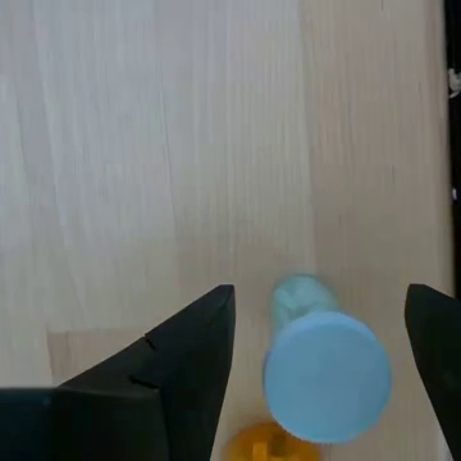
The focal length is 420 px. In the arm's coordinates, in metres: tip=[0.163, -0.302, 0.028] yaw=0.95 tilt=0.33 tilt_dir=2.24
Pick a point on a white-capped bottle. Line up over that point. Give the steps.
White-capped bottle: pixel (322, 365)
Going straight down, the gripper lands at: (318, 306)
Gap right in the picture ~ -0.004 m
Gap up in the picture ~ -0.007 m
Picture right, in the arm's axes = (cos(yaw), sin(yaw)) = (cos(0.95), sin(0.95)) = (0.582, 0.813)
Picture up, in the arm's axes = (-sin(yaw), cos(yaw)) = (-0.813, 0.582)
Move = gap right * picture right + gap up * picture up = -0.004 * (0.582, 0.813) + (-0.007) * (-0.813, 0.582) = (0.003, -0.007) m
New position = tip + move = (0.163, -0.302) + (0.003, -0.007) = (0.166, -0.309) m
Distance to move = sqrt(0.003**2 + (-0.007)**2) = 0.008 m
Lined up before the move (within 0.02 m)? 0.008 < 0.02, so yes
